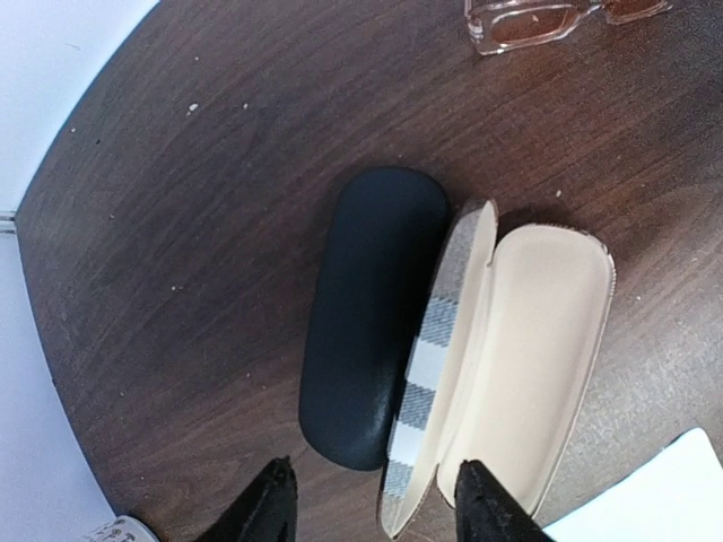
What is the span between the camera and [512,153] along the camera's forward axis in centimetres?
18.8

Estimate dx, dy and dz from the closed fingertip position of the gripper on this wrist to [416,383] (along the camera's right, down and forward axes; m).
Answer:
(0.015, -0.016, 0.041)

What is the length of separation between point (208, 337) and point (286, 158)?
0.135m

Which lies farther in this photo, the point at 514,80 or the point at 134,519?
the point at 134,519

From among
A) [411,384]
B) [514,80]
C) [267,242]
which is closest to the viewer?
[411,384]

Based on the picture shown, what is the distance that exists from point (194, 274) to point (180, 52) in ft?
0.658

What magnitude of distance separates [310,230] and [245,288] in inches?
2.34

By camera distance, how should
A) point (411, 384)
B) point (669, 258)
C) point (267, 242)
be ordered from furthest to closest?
point (267, 242)
point (669, 258)
point (411, 384)

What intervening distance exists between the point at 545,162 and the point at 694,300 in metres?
0.115

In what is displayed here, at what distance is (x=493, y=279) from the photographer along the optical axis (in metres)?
0.180

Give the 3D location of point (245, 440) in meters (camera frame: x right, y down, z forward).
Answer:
(-0.090, 0.113, 0.245)

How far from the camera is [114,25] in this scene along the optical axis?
0.947ft

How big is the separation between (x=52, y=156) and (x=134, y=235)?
0.234 m

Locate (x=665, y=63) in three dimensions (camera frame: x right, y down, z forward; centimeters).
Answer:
(17.6, -13.0, 15.4)

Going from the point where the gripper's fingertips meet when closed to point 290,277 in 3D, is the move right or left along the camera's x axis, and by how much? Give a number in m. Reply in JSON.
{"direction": "left", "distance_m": 0.051}

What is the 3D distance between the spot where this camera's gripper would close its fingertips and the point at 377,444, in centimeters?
9.1

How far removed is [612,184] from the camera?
171 millimetres

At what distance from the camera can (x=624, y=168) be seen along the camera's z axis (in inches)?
6.62

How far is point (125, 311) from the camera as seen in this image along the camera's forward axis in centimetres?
28.3

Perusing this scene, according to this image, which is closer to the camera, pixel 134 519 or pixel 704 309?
pixel 704 309

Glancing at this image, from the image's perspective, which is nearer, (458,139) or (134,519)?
(458,139)

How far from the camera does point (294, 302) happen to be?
0.752 feet

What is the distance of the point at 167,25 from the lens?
27.1 cm

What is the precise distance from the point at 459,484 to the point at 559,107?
192mm

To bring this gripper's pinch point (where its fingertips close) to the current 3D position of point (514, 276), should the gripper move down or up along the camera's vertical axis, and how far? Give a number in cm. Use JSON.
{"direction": "up", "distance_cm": 5.6}

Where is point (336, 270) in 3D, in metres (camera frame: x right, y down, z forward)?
(-0.017, -0.006, 0.185)

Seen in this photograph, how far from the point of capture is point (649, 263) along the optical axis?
16.6 centimetres
